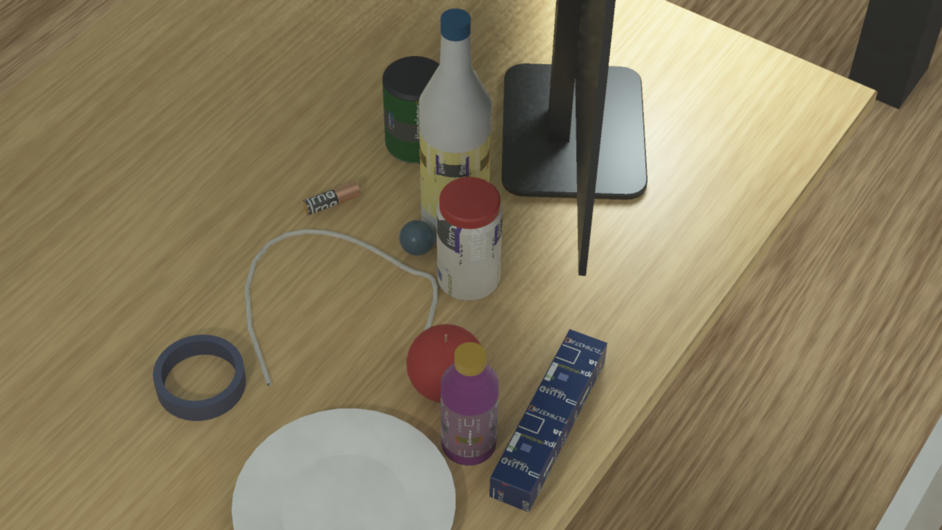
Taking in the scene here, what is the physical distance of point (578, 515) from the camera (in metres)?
2.349

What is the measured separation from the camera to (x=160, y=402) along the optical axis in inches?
61.07

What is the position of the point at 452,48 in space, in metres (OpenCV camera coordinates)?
(-0.019, -0.216, 1.503)

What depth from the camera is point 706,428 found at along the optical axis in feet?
8.061

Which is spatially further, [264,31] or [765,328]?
[765,328]

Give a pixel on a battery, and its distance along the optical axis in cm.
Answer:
(331,198), 172.1 cm

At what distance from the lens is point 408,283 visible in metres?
1.663

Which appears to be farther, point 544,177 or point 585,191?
point 544,177

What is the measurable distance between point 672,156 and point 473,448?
19.45 inches

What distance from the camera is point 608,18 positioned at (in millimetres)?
1288

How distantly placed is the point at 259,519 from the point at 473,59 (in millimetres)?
700

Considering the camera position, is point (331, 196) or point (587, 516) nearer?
point (331, 196)

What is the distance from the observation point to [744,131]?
182.0 cm

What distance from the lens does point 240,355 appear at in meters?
1.567

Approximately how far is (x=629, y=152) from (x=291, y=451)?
0.558m

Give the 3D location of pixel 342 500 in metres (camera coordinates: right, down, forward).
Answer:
(-0.126, 0.231, 1.479)

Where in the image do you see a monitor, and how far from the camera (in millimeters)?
(552, 120), 1765 millimeters

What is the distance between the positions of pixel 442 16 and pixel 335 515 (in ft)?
1.642

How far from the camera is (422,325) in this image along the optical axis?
5.330 ft
